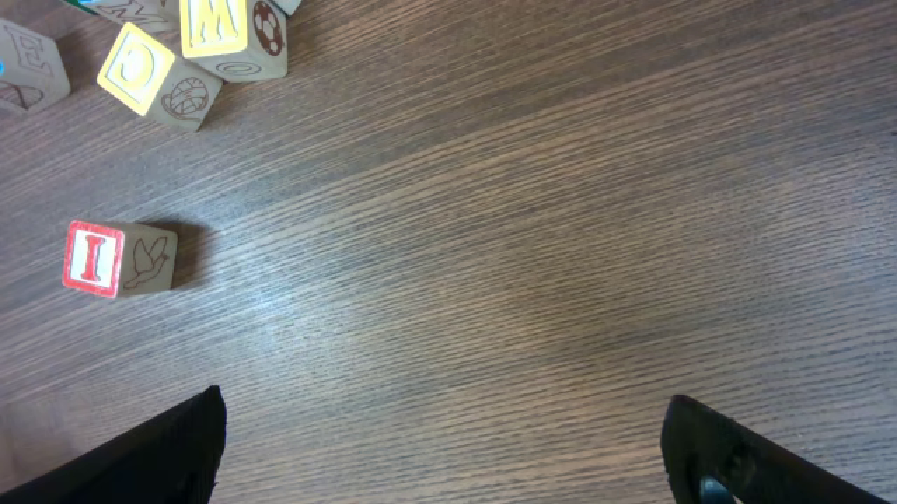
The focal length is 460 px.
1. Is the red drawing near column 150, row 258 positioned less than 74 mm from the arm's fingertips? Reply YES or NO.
NO
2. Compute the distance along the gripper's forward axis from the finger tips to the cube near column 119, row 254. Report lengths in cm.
Approximately 10.0 cm.
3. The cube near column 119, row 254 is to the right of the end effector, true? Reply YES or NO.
NO
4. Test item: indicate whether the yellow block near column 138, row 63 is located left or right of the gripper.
Confirmed: left.
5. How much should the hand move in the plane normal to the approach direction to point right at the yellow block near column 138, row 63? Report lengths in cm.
The gripper should go 12.8 cm left and 6.4 cm up.
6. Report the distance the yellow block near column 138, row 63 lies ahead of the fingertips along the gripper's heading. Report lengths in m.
The yellow block near column 138, row 63 is 0.129 m ahead.
